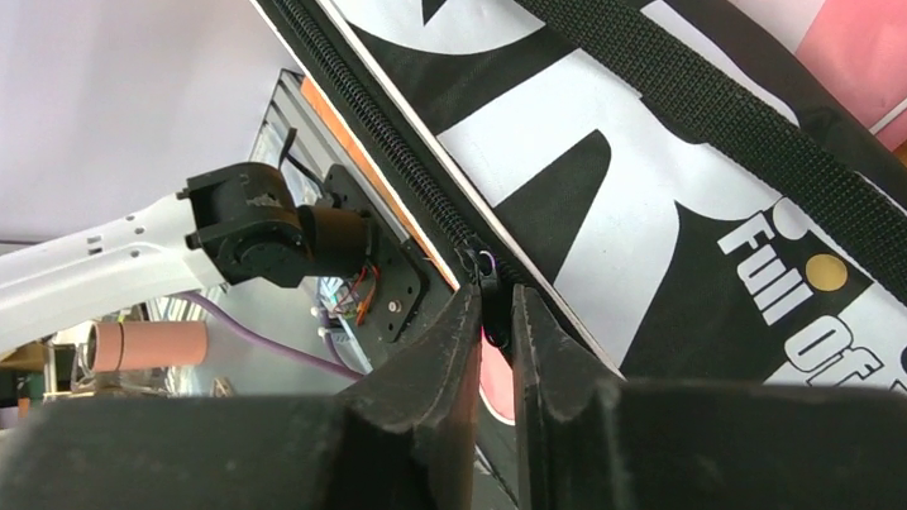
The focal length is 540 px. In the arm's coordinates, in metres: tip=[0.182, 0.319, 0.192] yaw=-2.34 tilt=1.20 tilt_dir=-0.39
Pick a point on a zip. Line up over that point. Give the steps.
Zip: at (490, 272)
Going straight down, the gripper lands at: (482, 298)
Error right in the image ≈ 0.002 m
Error up in the image ≈ 0.008 m
Image right, in the arm's axes = (cos(yaw), sin(yaw)) = (cos(-2.34), sin(-2.34)) = (-0.696, -0.718)
Image up, in the arm's axes = (-sin(yaw), cos(yaw)) = (0.718, -0.696)
Move = error right × image right + error up × image up = 0.002 × (-0.696, -0.718) + 0.008 × (0.718, -0.696) = (0.004, -0.007) m
Target = tip + move = (0.182, 0.319) + (0.004, -0.007) = (0.186, 0.312) m
Distance to move = √(0.004² + (-0.007)²) = 0.008 m
Already lined up (within 0.02 m)? 0.008 < 0.02, so yes
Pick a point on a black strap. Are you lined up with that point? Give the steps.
Black strap: at (695, 95)
Going straight down, the gripper lands at: (482, 298)
Error right in the image ≈ 0.043 m
Error up in the image ≈ 0.062 m
Image right, in the arm's axes = (cos(yaw), sin(yaw)) = (cos(-2.34), sin(-2.34)) = (-0.696, -0.718)
Image up, in the arm's axes = (-sin(yaw), cos(yaw)) = (0.718, -0.696)
Move = error right × image right + error up × image up = 0.043 × (-0.696, -0.718) + 0.062 × (0.718, -0.696) = (0.015, -0.074) m
Target = tip + move = (0.182, 0.319) + (0.015, -0.074) = (0.197, 0.245) m
Distance to move = √(0.015² + (-0.074)²) = 0.076 m
Lined up (within 0.02 m)? 0.076 ≥ 0.02, so no
